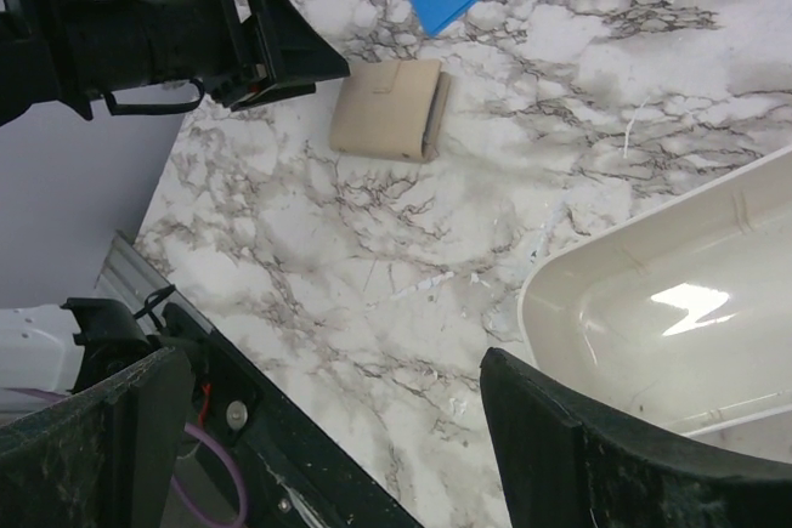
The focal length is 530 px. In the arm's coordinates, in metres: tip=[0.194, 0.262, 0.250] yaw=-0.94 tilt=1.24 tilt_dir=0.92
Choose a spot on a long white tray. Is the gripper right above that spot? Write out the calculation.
Long white tray: pixel (694, 313)
Going straight down, the gripper lands at: (583, 398)
Offset right in the image ≈ 0.065 m
Offset up in the image ≈ 0.044 m
Image right, in the arm's axes = (cos(yaw), sin(yaw)) = (cos(-0.94), sin(-0.94)) = (0.590, -0.808)
Image up, in the arm's axes = (-sin(yaw), cos(yaw)) = (0.808, 0.590)
Move = offset right × image right + offset up × image up = 0.065 × (0.590, -0.808) + 0.044 × (0.808, 0.590) = (0.074, -0.027) m
New position = tip + move = (0.194, 0.262) + (0.074, -0.027) = (0.268, 0.235) m
Distance to move = √(0.074² + (-0.027)²) = 0.079 m
Lined up (within 0.02 m)? 0.079 ≥ 0.02, so no
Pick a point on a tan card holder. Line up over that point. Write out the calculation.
Tan card holder: pixel (389, 109)
Going straight down, the gripper lands at: (583, 398)
Offset right in the image ≈ -0.122 m
Offset up in the image ≈ 0.244 m
Image right, in the arm's axes = (cos(yaw), sin(yaw)) = (cos(-0.94), sin(-0.94)) = (0.590, -0.808)
Image up, in the arm's axes = (-sin(yaw), cos(yaw)) = (0.808, 0.590)
Move = offset right × image right + offset up × image up = -0.122 × (0.590, -0.808) + 0.244 × (0.808, 0.590) = (0.125, 0.243) m
New position = tip + move = (0.194, 0.262) + (0.125, 0.243) = (0.319, 0.505) m
Distance to move = √(0.125² + 0.243²) = 0.273 m
Lined up before moving (within 0.02 m)? 0.273 ≥ 0.02, so no
